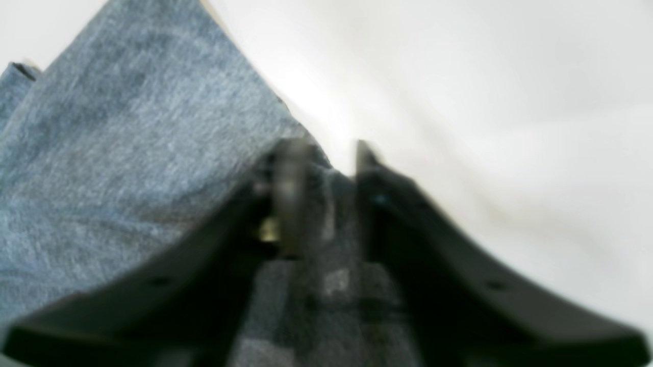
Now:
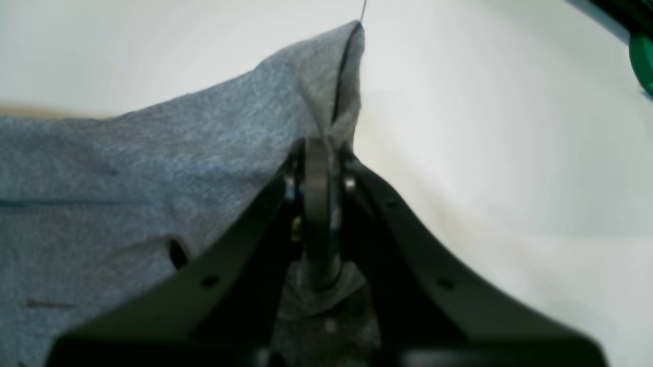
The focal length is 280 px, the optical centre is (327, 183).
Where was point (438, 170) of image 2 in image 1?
[325, 100]
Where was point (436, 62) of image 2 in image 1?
out of view
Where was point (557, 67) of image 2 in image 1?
out of view
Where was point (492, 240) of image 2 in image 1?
[404, 170]
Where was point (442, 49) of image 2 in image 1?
out of view
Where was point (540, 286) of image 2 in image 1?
[469, 210]
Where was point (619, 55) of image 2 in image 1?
out of view
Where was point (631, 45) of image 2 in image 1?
out of view
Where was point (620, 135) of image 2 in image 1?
out of view
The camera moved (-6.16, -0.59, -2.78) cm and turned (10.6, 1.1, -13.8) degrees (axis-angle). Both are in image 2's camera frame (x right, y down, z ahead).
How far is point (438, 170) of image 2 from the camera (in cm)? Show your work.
Same point in image 1: (325, 100)
Lens distortion: small
Corrected for the turn = (325, 100) rotated by (-10.6, -1.1, 13.8) degrees = (333, 155)
Shift in x = 333 - 438 = -105 px
Pixels from centre = 333 - 327 = 6 px
Depth = (focal length * move right - pixels from centre * move ahead) / shift = (280 * (-6.16) - 6 * (-2.78)) / (-105) = (-1724.8 - (-16.68)) / (-105) = -1708.12 / (-105) = 16.3 cm
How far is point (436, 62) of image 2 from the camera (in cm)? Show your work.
Same point in image 1: out of view, so can't triangulate
Estimated depth ≈ 16.6 cm
